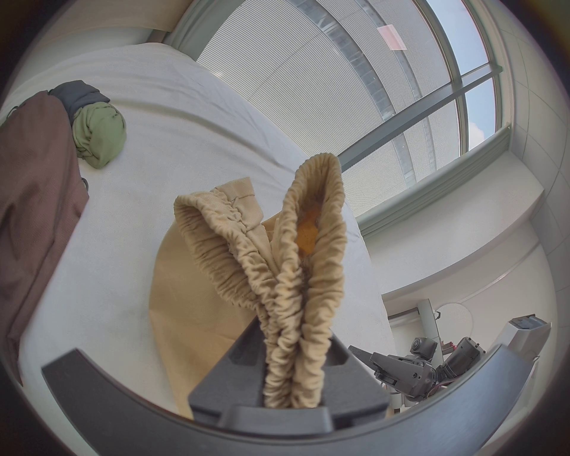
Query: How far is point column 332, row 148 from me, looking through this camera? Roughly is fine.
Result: approximately 123 centimetres
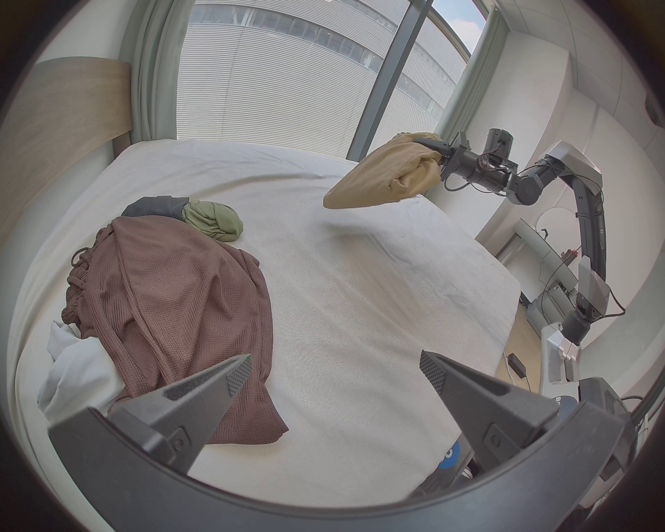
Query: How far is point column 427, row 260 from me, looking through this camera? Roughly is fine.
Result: approximately 52 centimetres
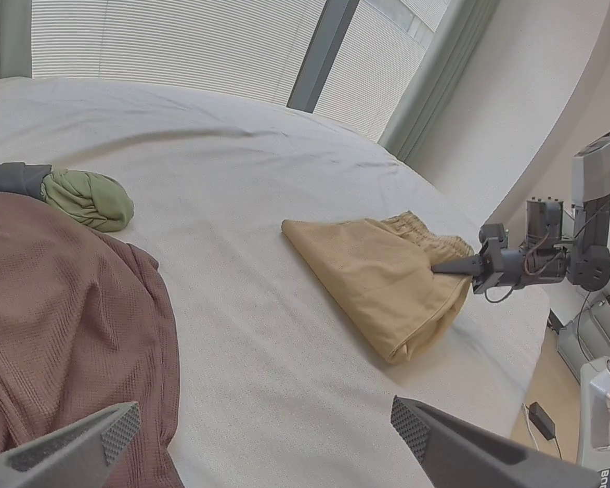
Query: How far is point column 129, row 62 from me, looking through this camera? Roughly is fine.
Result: approximately 89 centimetres
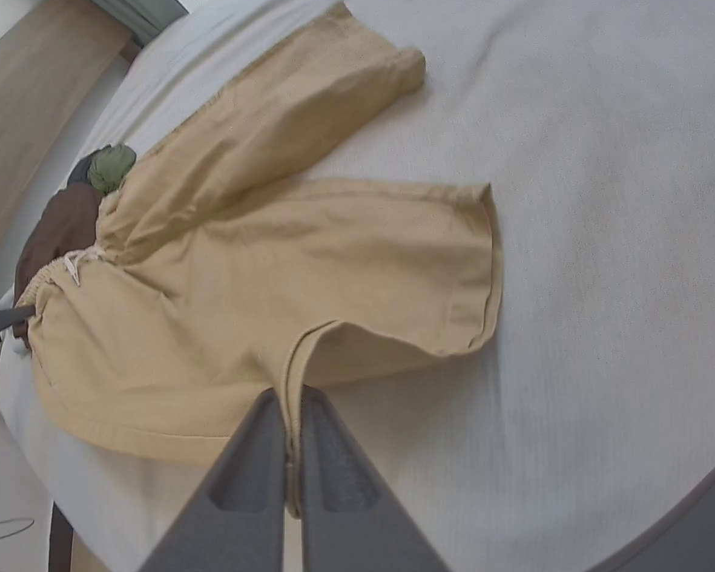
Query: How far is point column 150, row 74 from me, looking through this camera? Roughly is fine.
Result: approximately 64 centimetres
